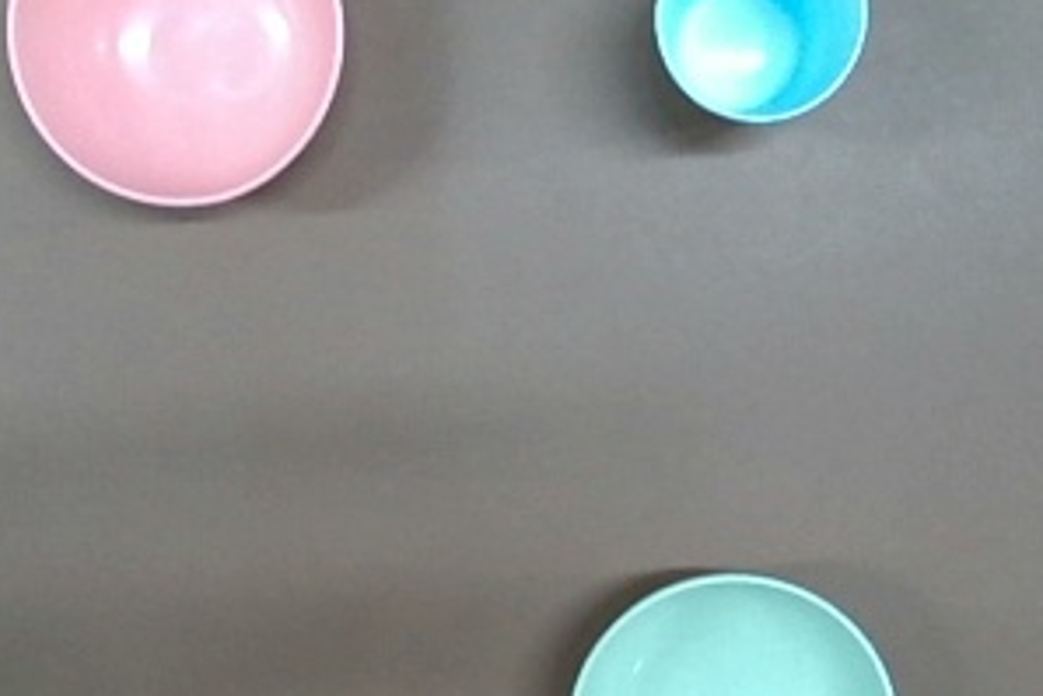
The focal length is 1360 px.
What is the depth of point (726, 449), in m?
0.588
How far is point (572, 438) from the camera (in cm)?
59.1
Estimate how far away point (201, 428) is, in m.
0.598
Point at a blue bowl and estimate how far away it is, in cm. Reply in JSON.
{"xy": [764, 1], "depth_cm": 55.5}
